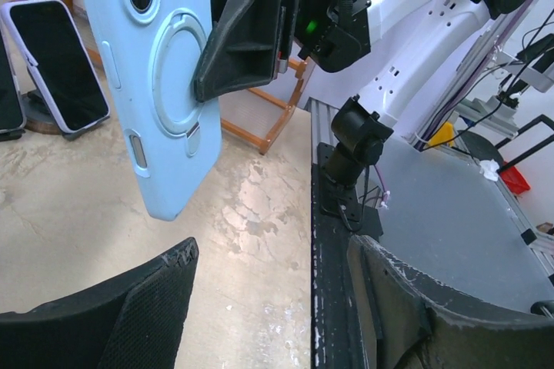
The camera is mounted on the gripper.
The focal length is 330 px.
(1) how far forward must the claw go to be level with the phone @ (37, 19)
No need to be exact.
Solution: 12in
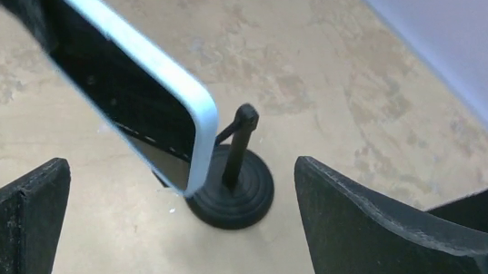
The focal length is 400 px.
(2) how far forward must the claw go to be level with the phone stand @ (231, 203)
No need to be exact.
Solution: 5in
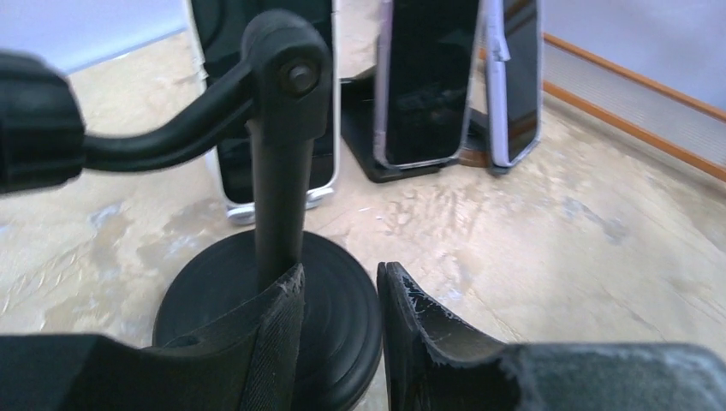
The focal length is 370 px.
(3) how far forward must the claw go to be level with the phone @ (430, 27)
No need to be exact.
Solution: 6in
